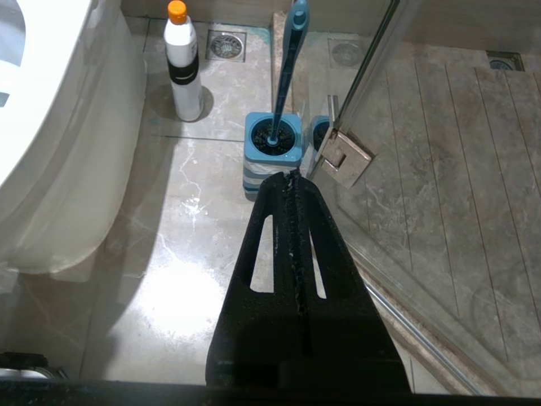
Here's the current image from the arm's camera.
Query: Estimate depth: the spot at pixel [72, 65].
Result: It's 38.7cm away.
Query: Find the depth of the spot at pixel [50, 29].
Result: Approximately 40.1cm.
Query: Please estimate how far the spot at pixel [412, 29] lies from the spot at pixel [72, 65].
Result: 34.8cm or so.
